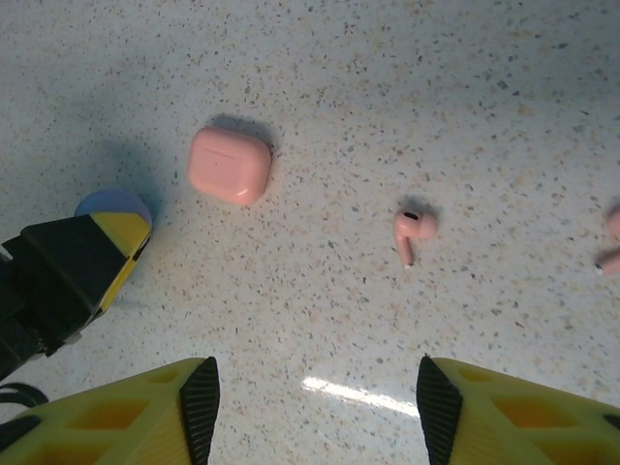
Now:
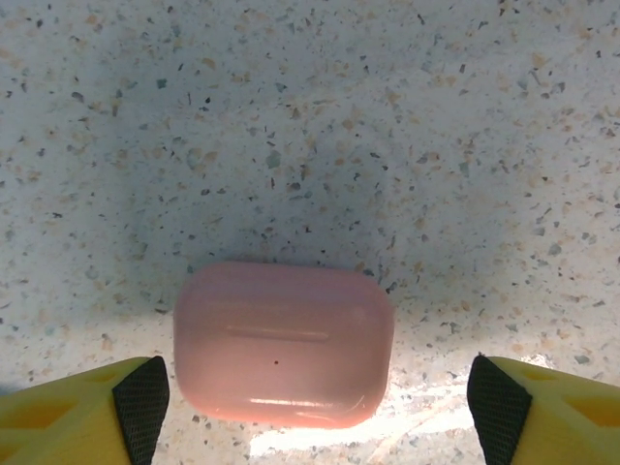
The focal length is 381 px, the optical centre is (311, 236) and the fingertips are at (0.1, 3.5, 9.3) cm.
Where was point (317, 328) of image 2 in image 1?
[230, 152]
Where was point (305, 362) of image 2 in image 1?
[225, 166]
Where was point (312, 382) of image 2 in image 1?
[226, 175]
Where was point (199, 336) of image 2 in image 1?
[196, 149]
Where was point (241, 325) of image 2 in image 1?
[208, 146]
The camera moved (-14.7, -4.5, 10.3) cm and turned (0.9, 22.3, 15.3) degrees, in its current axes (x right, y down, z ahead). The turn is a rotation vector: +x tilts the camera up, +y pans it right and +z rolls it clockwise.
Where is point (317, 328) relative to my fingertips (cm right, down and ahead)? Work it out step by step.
In image 1: (230, 152)
Lens distortion: small
Without the rotation = (230, 152) rotated by (-0.9, -22.3, -15.3) degrees = (29, 194)
Shift in x = 29 - 317 = -288 px
Pixels from centre = 29 - 311 = -282 px
Depth = (focal length × move right - pixels from centre × move ahead) / shift = (381 × (-14.7) - (-282) × 10.3) / (-288) = (-5600.7 - (-2904.6)) / (-288) = -2696.1 / (-288) = 9.4 cm
Right of the camera = (x - centre x) × depth / focal length = (317 - 311) × 9.4 / 381 = 0.1 cm
Down from the camera = (y - centre y) × depth / focal length = (328 - 236) × 9.4 / 381 = 2.3 cm
From the fingertips = (right, down, depth) - fingertips = (0.1, 2.3, 9.4) - (0.1, 3.5, 9.3) = (0.0, -1.2, 0.1) cm
Is that point where the fingertips would close? maybe
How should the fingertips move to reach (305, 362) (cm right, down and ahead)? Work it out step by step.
In image 1: (225, 166)
Lens distortion: small
Without the rotation = (225, 166) rotated by (-0.9, -22.3, -15.3) degrees = (27, 211)
Shift in x = 27 - 305 = -278 px
Pixels from centre = 27 - 311 = -284 px
Depth = (focal length × move right - pixels from centre × move ahead) / shift = (381 × (-14.7) - (-284) × 10.3) / (-278) = (-5600.7 - (-2925.2)) / (-278) = -2675.5 / (-278) = 9.6 cm
Right of the camera = (x - centre x) × depth / focal length = (305 - 311) × 9.6 / 381 = -0.2 cm
Down from the camera = (y - centre y) × depth / focal length = (362 - 236) × 9.6 / 381 = 3.2 cm
From the fingertips = (right, down, depth) - fingertips = (-0.2, 3.2, 9.6) - (0.1, 3.5, 9.3) = (-0.3, -0.3, 0.3) cm
Is that point where the fingertips would close? yes
